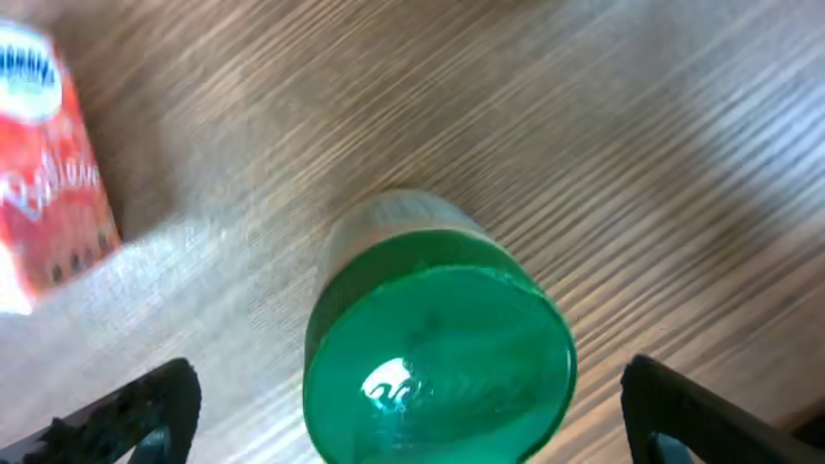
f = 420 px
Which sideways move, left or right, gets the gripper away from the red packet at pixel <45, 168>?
right
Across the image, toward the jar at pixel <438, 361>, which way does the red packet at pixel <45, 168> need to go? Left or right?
right
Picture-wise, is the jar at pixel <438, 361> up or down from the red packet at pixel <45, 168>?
down
